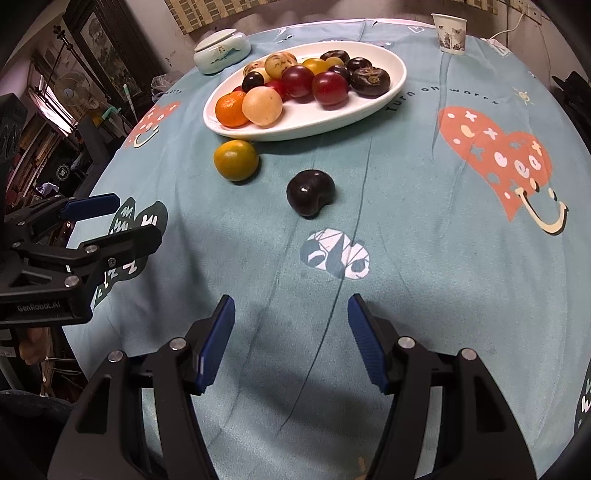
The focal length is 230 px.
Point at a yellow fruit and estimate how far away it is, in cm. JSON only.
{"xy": [235, 157], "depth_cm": 18.1}
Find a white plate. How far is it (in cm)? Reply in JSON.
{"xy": [300, 114], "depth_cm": 21.6}
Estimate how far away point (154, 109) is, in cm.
38.4
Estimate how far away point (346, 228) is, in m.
0.157
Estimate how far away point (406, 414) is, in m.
0.042
